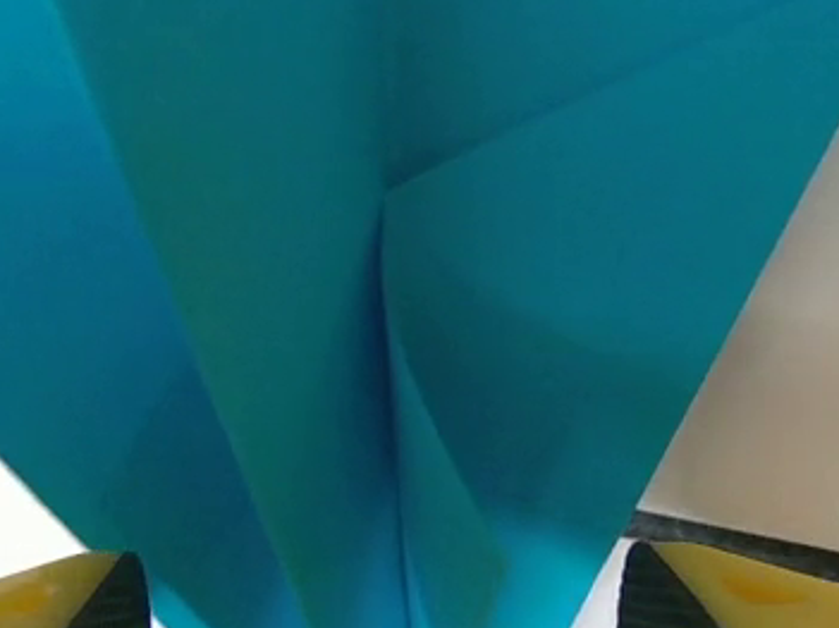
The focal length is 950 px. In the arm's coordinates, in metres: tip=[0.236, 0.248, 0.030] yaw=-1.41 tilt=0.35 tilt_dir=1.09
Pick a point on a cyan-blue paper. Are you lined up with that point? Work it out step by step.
Cyan-blue paper: at (519, 65)
Where the gripper would land: (430, 495)
Error right in the picture ≈ 0.011 m
Error up in the picture ≈ 0.051 m
Picture right, in the arm's axes = (cos(yaw), sin(yaw)) = (cos(-1.41), sin(-1.41)) = (0.160, -0.987)
Picture up, in the arm's axes = (-sin(yaw), cos(yaw)) = (0.987, 0.160)
Move = error right * picture right + error up * picture up = 0.011 * (0.160, -0.987) + 0.051 * (0.987, 0.160) = (0.052, -0.003) m
New position = tip + move = (0.236, 0.248) + (0.052, -0.003) = (0.288, 0.245) m
Distance to move = sqrt(0.052^2 + (-0.003)^2) = 0.052 m
Lined up (within 0.02 m)? 0.052 >= 0.02, so no
